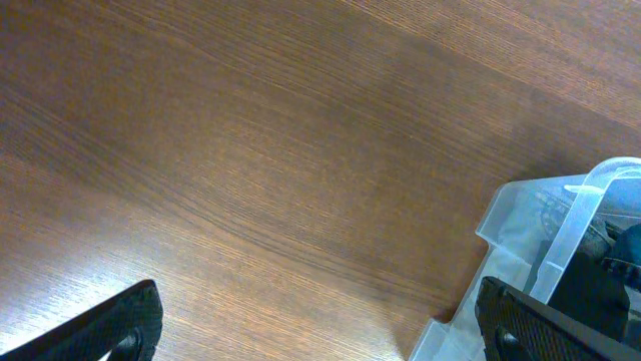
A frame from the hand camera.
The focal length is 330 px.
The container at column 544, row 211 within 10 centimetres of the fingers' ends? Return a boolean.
False
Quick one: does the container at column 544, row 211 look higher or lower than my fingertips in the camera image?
Higher
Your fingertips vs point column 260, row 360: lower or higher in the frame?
Higher
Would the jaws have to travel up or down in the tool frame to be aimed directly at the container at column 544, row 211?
Down
